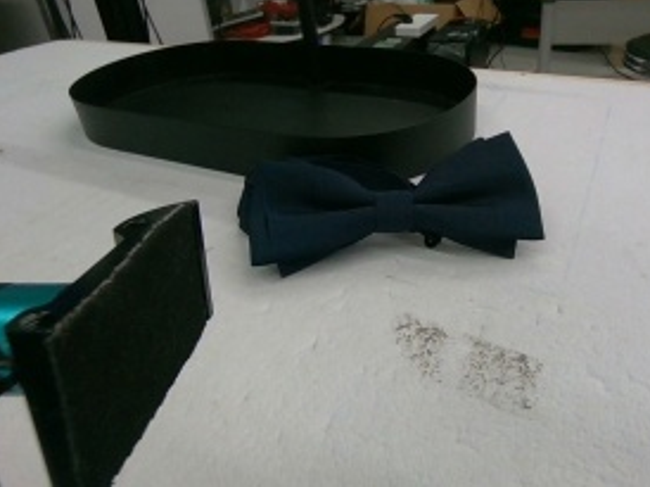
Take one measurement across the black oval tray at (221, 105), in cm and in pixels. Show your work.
Real size: about 25.1 cm
Opposite edges: (76, 104), (475, 110)
Size in pixels = sqrt((475 - 76)^2 + (110 - 104)^2) = 399 px
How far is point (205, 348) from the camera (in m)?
0.182
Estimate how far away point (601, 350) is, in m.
0.169
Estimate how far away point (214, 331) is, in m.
0.188
